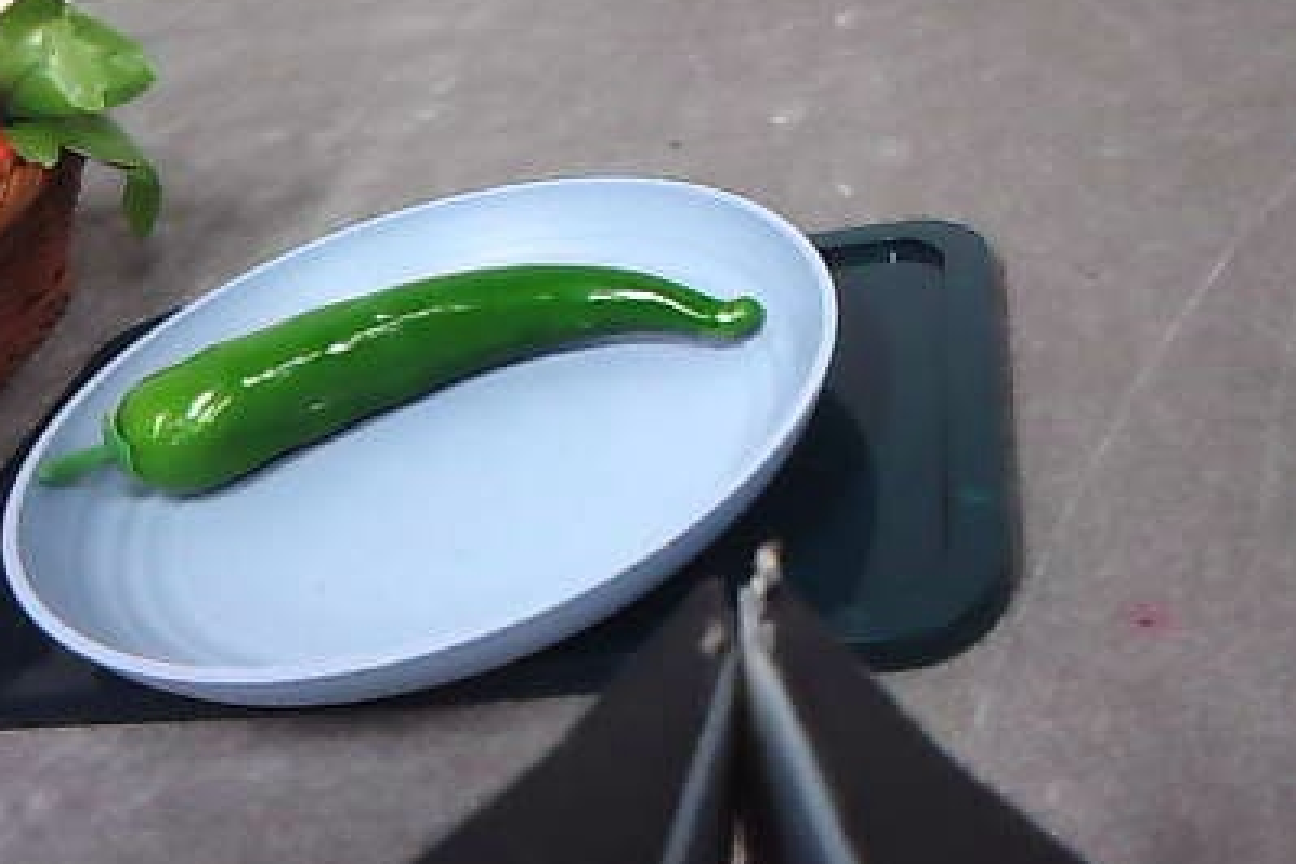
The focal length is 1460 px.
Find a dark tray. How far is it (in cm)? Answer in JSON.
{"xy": [891, 511], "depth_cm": 31.7}
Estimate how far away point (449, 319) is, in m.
0.38
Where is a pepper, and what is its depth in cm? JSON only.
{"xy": [271, 391], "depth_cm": 36.1}
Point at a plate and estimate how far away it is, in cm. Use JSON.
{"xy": [501, 511], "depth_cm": 34.0}
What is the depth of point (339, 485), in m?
0.36
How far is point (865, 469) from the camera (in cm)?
33.1
